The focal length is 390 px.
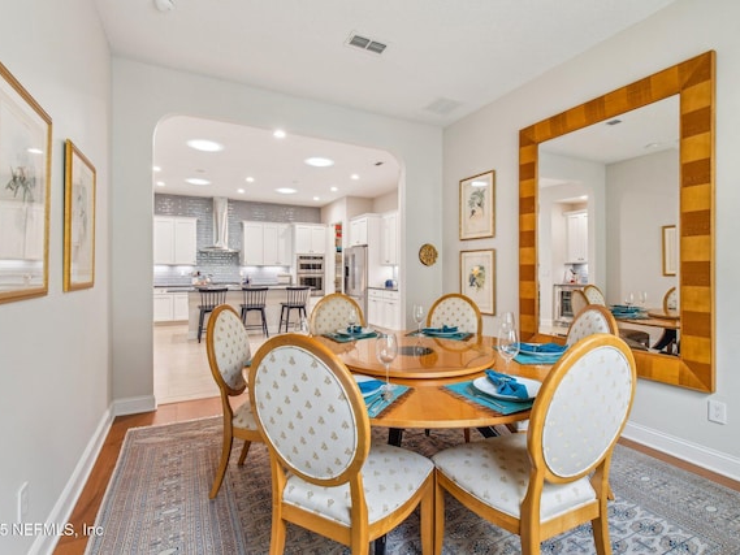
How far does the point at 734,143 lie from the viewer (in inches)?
83.7

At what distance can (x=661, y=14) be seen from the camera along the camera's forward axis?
2.44 m

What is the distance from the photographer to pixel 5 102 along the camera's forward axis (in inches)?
50.0

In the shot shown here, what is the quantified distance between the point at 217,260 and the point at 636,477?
8809 millimetres

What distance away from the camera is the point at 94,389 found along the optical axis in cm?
252

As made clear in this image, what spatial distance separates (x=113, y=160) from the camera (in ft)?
10.3

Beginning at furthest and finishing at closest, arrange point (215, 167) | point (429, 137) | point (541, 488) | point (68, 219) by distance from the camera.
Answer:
point (215, 167) > point (429, 137) > point (68, 219) > point (541, 488)

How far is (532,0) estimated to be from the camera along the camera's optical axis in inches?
94.4

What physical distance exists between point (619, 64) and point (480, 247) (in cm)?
188

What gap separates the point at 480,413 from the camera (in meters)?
1.29

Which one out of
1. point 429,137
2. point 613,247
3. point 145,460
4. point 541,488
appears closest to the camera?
point 541,488

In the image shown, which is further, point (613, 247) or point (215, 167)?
point (215, 167)

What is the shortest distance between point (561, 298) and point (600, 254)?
471 millimetres

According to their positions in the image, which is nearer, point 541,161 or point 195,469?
point 195,469

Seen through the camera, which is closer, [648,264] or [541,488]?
[541,488]

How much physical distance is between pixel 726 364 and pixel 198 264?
9.11m

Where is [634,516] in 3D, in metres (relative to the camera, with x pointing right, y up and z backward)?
(1.23, -1.11, -1.78)

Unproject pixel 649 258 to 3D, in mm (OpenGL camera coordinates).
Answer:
(1903, 132, -2606)

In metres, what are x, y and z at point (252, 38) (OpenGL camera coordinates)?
(-0.85, 1.74, -2.83)

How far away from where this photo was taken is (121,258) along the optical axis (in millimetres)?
3170

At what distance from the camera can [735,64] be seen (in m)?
2.11

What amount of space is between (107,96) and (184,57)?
65 centimetres

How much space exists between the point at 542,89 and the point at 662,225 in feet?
5.13
